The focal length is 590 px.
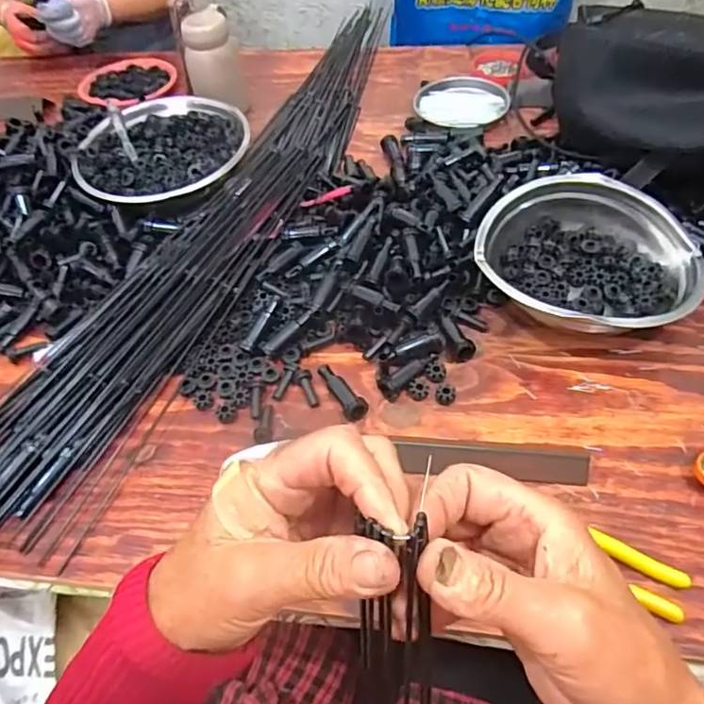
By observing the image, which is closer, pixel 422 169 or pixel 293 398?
pixel 293 398

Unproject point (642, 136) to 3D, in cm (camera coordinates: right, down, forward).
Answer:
(31.8, -23.7, 63.8)

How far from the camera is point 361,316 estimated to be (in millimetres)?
606

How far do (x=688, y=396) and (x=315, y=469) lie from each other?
0.449 m

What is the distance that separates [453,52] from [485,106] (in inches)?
8.90

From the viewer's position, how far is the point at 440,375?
57.1 centimetres

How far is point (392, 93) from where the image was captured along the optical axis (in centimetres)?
92.7

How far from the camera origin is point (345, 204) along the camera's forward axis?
70.9 centimetres

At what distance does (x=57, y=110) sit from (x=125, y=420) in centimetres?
68.2

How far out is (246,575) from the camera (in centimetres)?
22.5

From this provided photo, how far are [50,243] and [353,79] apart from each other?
21.71 inches

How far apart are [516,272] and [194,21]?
60.0 centimetres

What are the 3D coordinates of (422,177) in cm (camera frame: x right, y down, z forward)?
(8.4, -20.8, 69.4)

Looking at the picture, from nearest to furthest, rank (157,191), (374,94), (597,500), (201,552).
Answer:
(201,552) → (597,500) → (157,191) → (374,94)

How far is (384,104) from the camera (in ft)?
2.964

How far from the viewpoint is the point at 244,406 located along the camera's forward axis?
0.570 m

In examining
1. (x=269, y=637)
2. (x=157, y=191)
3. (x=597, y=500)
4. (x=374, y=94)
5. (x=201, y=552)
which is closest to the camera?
(x=201, y=552)

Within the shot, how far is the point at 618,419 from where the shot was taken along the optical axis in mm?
533

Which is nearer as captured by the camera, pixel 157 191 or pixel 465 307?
pixel 465 307

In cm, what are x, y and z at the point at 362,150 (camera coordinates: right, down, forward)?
(1.6, -29.2, 84.1)

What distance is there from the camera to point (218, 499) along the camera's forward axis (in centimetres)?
24.6

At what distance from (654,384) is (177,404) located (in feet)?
1.496

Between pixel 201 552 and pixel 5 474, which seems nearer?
pixel 201 552
